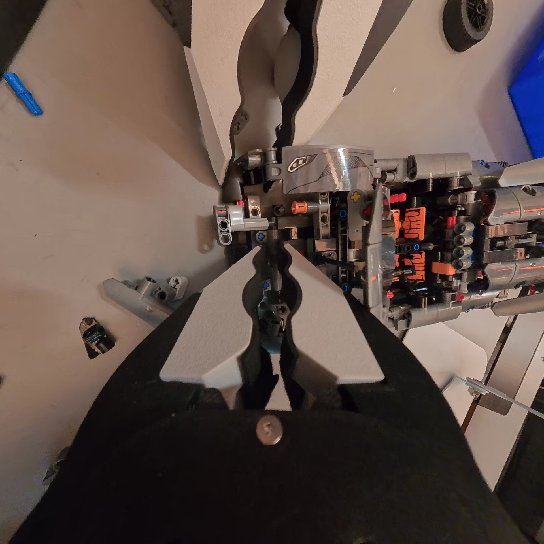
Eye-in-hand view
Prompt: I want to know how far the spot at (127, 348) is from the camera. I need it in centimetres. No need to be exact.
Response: 14 centimetres

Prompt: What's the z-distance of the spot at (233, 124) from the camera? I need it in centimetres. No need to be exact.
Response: 11 centimetres

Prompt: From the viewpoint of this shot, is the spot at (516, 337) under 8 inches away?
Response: no

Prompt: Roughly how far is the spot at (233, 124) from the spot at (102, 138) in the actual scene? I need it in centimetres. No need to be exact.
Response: 7 centimetres

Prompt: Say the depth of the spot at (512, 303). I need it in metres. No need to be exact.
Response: 0.17 metres

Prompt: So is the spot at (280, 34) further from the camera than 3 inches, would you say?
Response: yes

